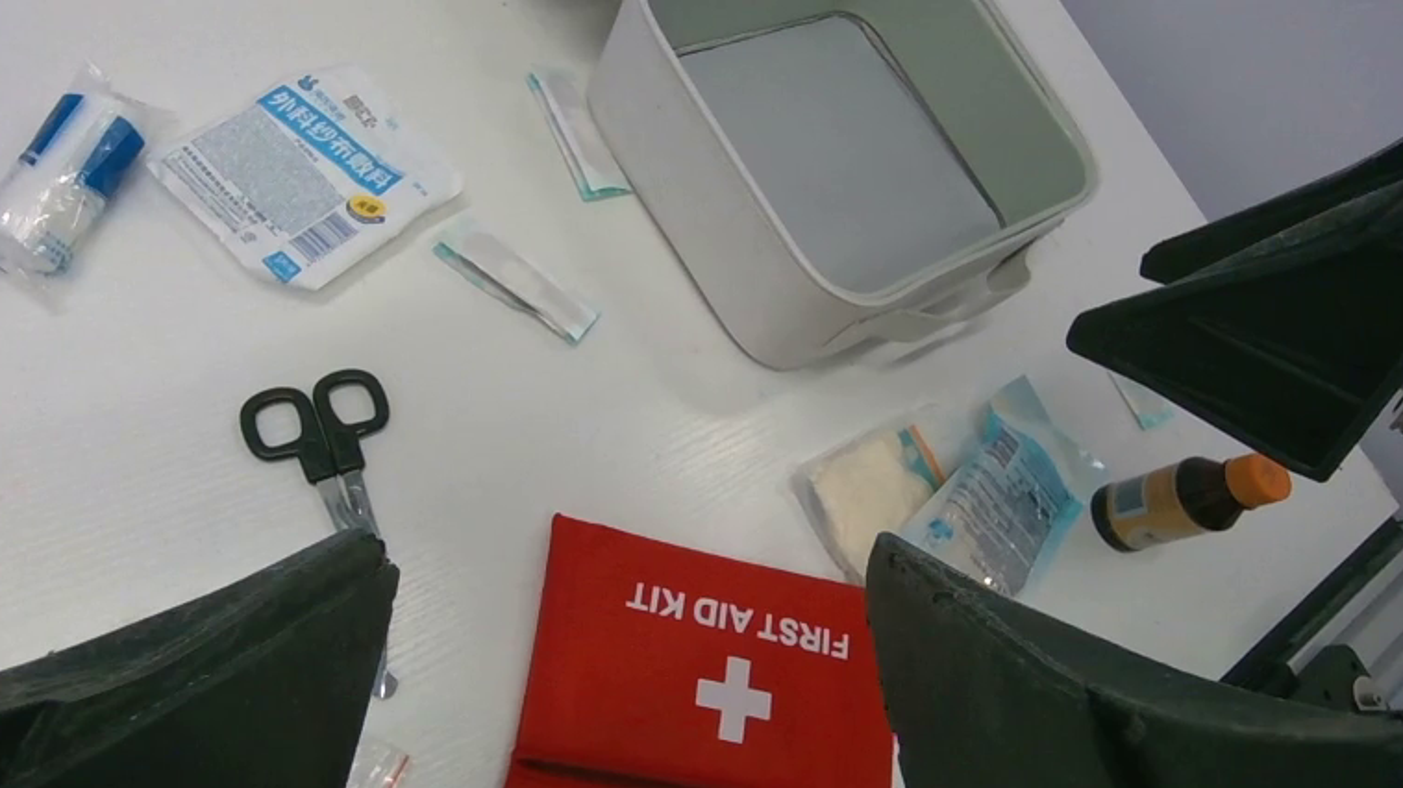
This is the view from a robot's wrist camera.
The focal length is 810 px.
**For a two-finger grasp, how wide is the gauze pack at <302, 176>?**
About 10.7 centimeters.

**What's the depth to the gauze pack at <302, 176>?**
About 38.0 centimeters.

